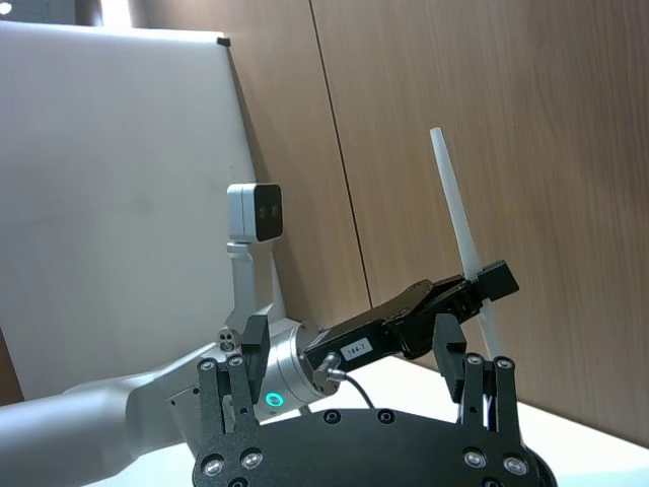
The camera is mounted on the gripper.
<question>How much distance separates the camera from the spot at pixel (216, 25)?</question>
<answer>90.9cm</answer>
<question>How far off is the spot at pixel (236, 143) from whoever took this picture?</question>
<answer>92.7cm</answer>
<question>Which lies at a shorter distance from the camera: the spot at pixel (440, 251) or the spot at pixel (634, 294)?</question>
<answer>the spot at pixel (634, 294)</answer>
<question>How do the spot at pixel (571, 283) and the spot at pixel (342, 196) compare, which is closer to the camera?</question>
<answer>the spot at pixel (571, 283)</answer>
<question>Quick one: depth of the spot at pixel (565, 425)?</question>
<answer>41.5cm</answer>
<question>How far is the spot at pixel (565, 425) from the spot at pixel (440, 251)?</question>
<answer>23.2cm</answer>
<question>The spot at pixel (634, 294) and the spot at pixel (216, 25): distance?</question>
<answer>94.4cm</answer>
